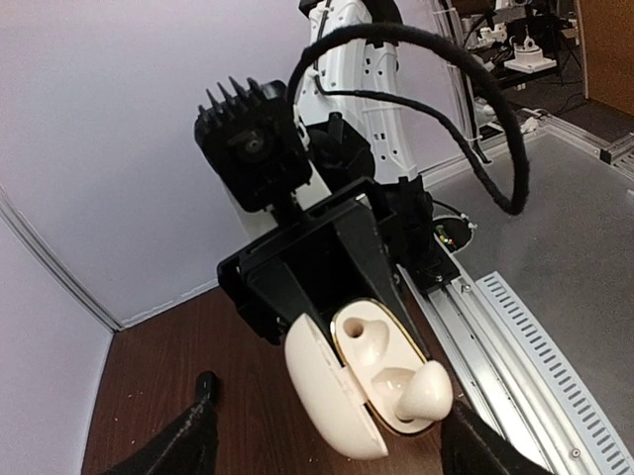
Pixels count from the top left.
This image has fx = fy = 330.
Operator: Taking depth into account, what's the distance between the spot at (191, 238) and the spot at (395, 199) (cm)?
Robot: Approximately 46 cm.
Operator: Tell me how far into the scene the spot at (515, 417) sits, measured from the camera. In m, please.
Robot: Approximately 0.30 m.
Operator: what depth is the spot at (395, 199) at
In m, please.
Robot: Approximately 0.45 m.
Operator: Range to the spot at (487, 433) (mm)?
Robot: Approximately 68 mm.
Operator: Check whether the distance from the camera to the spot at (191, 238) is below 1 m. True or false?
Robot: True.
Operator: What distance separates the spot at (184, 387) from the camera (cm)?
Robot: Approximately 52 cm.
